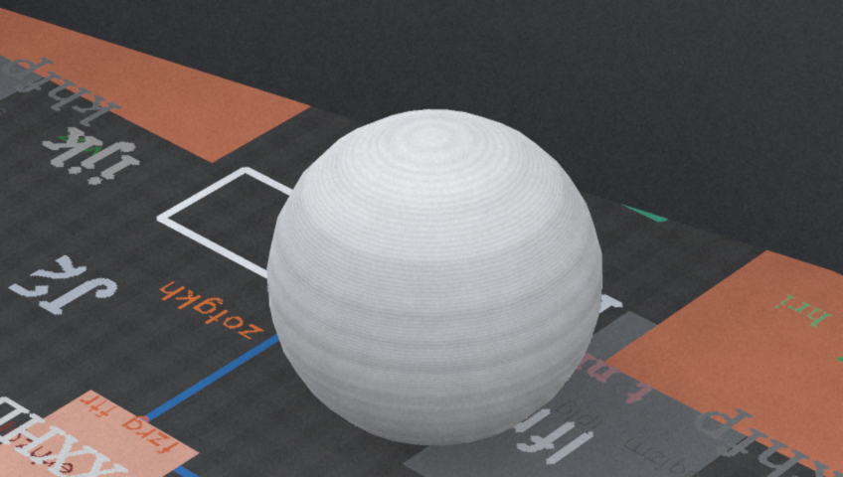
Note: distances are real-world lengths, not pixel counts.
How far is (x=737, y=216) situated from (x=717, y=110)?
0.085 feet

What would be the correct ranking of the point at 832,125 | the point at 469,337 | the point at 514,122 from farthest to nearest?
1. the point at 514,122
2. the point at 832,125
3. the point at 469,337

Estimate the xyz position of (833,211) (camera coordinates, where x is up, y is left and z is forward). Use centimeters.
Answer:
(0.6, -8.8, 72.9)

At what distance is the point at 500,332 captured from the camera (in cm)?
65.0

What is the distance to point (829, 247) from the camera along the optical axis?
2.409 feet

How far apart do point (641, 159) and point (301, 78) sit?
0.090m

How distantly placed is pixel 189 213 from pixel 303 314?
0.355ft

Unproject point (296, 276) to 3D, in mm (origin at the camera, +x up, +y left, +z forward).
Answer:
(-7, 24, 660)

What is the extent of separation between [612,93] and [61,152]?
13.0 cm

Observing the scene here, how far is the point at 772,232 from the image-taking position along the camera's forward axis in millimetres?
741

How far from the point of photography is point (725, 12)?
0.718 meters

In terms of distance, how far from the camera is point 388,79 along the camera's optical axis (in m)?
0.780

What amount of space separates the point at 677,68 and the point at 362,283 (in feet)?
0.379

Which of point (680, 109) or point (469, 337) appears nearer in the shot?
point (469, 337)

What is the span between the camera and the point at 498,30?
755 millimetres

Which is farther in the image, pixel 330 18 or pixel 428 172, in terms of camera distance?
pixel 330 18

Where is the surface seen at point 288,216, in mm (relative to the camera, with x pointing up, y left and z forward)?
(4, 26, 668)

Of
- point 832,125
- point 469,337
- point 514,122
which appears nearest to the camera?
point 469,337

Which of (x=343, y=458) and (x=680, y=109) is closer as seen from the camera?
(x=343, y=458)

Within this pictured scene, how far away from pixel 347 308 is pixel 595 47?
118 millimetres

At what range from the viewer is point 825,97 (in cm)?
71.5

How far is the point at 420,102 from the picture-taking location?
778 mm

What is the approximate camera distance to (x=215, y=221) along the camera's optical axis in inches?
29.86
